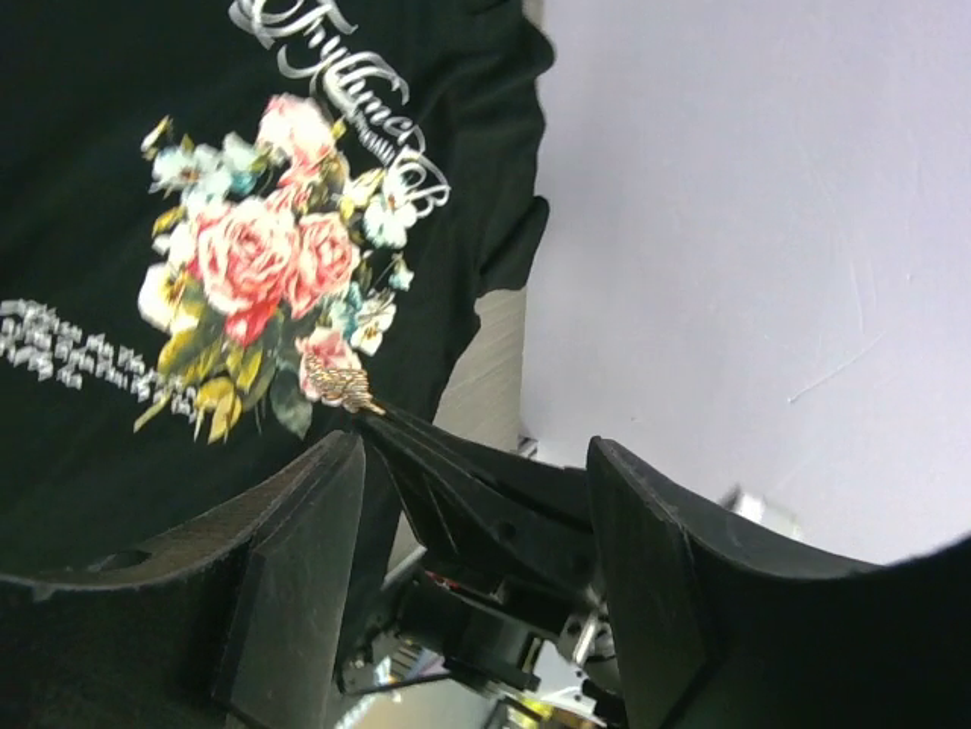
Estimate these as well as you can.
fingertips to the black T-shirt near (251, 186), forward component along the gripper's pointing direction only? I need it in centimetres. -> 21.5
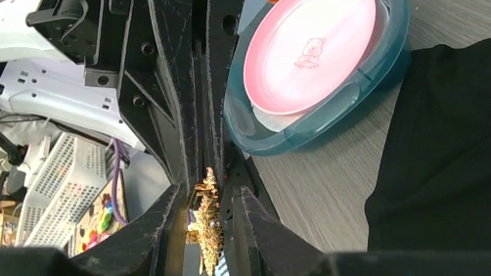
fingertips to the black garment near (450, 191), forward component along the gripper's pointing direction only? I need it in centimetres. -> 9.9
